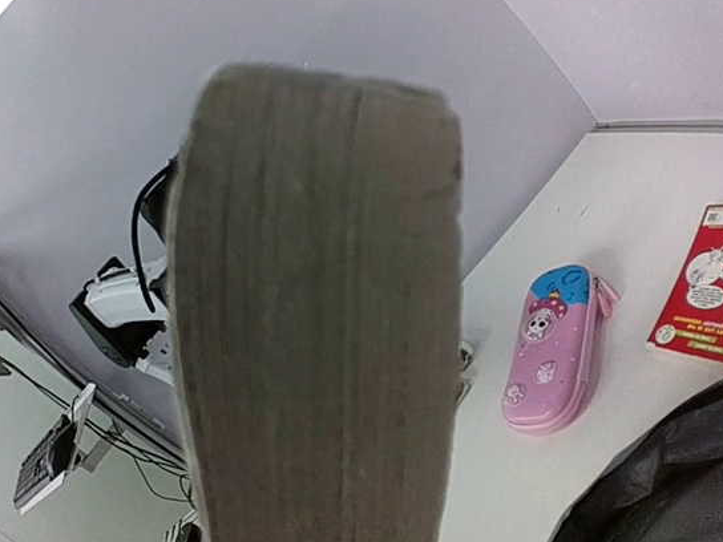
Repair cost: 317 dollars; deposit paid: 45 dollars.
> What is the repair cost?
The repair cost is 317 dollars.
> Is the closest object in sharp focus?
No, the large grey-brown object in front looks blurry.
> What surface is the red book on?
It is lying on a plain white surface.
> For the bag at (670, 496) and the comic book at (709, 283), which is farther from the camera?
the comic book
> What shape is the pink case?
Long with rounded ends
